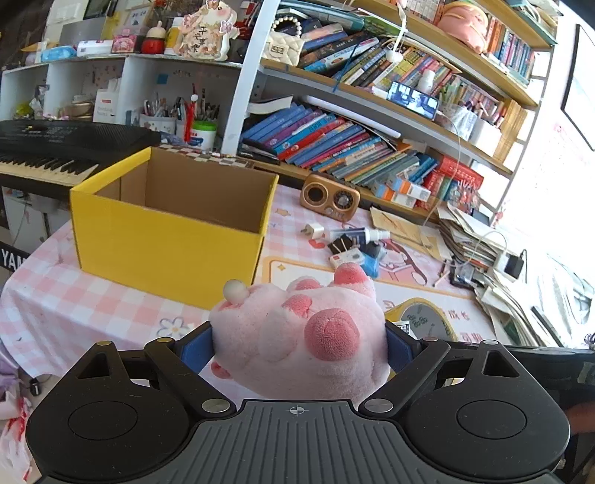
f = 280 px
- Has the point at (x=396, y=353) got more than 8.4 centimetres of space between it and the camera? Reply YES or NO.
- YES
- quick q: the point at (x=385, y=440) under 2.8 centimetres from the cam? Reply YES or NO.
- NO
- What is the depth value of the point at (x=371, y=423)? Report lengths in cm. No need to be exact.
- approximately 5 centimetres
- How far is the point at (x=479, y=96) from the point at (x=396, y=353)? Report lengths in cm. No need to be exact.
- approximately 99 centimetres
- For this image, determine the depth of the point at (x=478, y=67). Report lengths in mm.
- approximately 601 millimetres
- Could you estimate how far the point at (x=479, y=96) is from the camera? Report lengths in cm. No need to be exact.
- approximately 67 centimetres
